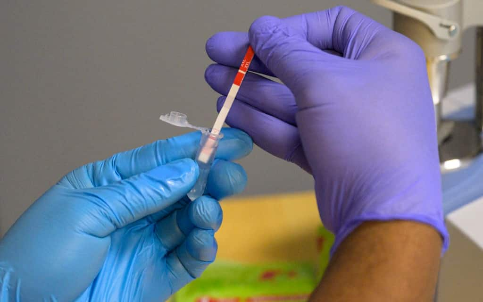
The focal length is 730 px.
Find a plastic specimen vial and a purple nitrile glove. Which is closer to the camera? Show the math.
Plastic specimen vial: pixel (204, 161), depth ≈ 40.2 cm
Purple nitrile glove: pixel (340, 113), depth ≈ 36.3 cm
Comparison: 36.3 < 40.2
Closer to the camera: purple nitrile glove
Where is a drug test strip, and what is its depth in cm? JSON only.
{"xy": [225, 108], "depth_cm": 40.9}
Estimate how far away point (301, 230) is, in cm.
55.1
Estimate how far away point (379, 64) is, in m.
0.377
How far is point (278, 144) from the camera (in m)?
0.405
